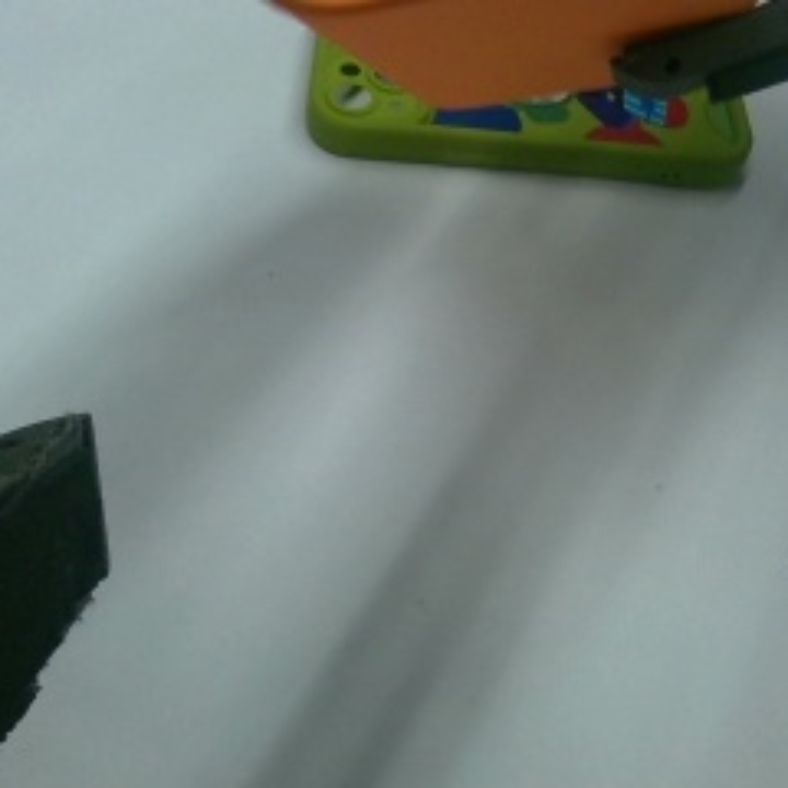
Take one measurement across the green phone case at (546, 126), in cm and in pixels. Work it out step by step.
True size ~ 14.9 cm
Edge pixels: (306, 93), (748, 154)
Size in pixels = sqrt((748 - 306)**2 + (154 - 93)**2) = 446 px
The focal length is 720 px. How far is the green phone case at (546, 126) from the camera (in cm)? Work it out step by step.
Depth = focal length * true size / size in pixels = 720 * 14.9 / 446 = 24.1 cm
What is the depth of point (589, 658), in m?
0.173
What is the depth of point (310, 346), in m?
0.206
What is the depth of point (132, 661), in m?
0.167
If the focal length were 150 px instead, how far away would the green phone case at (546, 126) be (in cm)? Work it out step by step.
Depth = focal length * true size / size in pixels = 150 * 14.9 / 446 = 5.0 cm
